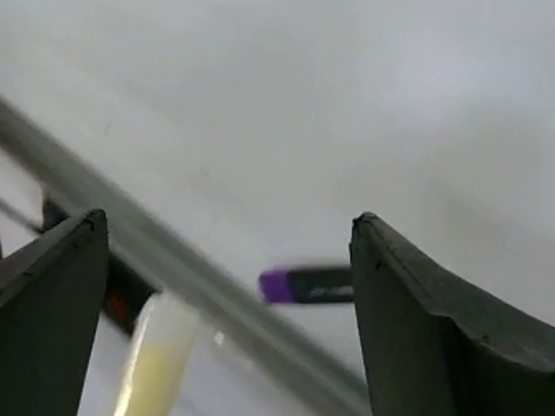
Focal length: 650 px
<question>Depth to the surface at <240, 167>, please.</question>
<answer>46.9 centimeters</answer>
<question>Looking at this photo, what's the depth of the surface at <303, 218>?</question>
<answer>44.5 centimeters</answer>
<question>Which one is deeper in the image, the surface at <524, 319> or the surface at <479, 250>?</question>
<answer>The surface at <479, 250></answer>
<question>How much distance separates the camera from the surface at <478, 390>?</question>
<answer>6.7 centimeters</answer>
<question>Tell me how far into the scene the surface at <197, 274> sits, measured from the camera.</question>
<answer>57.1 centimeters</answer>
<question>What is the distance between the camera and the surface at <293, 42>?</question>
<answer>38.6 centimeters</answer>
